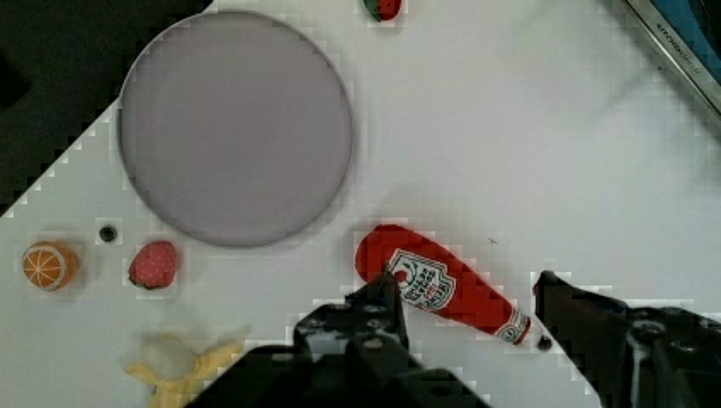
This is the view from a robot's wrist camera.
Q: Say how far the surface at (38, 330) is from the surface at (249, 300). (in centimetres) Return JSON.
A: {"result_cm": 21.8}
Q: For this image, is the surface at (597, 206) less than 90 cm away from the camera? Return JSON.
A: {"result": true}
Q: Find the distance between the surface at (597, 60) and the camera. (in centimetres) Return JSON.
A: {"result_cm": 57.8}
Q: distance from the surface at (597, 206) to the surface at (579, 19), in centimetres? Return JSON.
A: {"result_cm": 20.7}
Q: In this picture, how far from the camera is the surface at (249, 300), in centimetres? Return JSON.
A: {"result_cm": 55.4}
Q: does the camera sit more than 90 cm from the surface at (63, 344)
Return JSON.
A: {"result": false}
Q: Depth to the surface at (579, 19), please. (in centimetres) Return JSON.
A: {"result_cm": 58.0}
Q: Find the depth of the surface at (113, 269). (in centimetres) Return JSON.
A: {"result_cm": 54.9}
